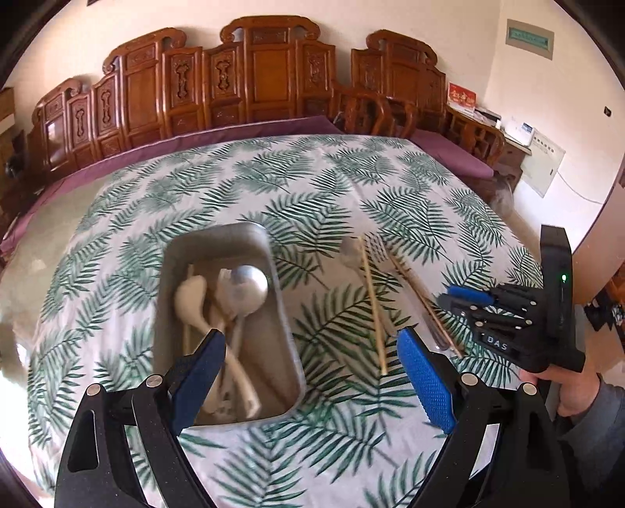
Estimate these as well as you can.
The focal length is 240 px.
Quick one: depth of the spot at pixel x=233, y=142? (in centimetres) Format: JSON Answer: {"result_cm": 56.5}
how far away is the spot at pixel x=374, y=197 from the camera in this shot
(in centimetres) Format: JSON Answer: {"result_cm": 41.7}
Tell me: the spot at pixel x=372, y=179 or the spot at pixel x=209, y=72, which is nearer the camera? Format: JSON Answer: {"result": "spot at pixel x=372, y=179"}
